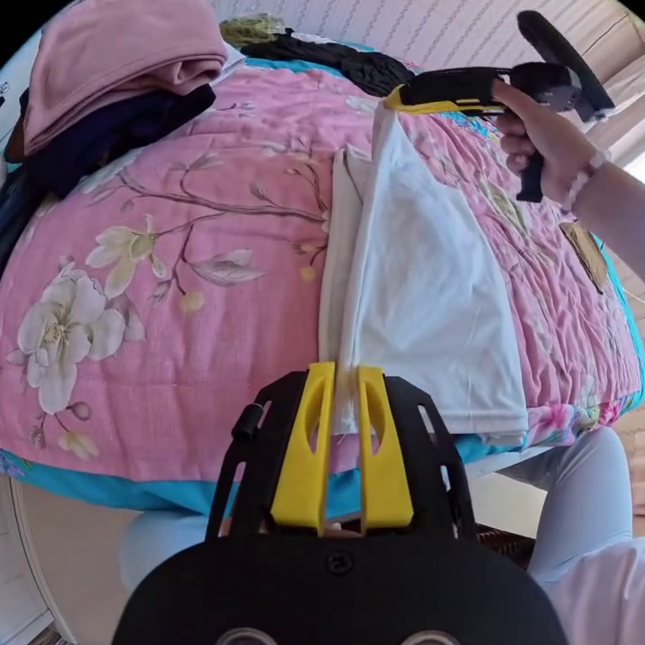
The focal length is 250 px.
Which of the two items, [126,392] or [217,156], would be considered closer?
[126,392]

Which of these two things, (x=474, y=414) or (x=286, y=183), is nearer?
(x=474, y=414)

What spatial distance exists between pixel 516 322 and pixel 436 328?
146 millimetres

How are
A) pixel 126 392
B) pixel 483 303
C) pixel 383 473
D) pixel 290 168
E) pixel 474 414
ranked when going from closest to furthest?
pixel 383 473 → pixel 126 392 → pixel 474 414 → pixel 483 303 → pixel 290 168

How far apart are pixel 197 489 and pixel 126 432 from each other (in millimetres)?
62

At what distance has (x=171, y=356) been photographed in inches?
5.89

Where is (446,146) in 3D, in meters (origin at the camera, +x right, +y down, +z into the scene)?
(0.226, -0.352, 0.397)

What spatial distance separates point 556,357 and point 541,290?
4.29 inches

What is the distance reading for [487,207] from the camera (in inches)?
13.91

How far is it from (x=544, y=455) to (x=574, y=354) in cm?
23.4

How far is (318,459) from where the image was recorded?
0.069 metres

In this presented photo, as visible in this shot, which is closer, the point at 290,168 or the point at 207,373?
the point at 207,373

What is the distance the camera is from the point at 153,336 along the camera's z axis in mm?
150

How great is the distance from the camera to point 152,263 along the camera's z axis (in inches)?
6.50

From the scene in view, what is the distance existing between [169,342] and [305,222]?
14.4 centimetres

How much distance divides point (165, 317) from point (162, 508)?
15.1cm

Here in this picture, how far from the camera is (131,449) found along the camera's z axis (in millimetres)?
128

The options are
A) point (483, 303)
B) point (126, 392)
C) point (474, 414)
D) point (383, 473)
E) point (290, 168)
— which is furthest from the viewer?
point (290, 168)

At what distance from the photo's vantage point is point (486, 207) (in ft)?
1.155

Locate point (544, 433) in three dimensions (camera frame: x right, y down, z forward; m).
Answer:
(0.278, 0.129, 0.219)

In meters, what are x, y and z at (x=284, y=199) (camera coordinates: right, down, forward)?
(-0.035, -0.111, 0.218)

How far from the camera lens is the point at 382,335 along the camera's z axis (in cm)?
17.9

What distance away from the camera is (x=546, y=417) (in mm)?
208
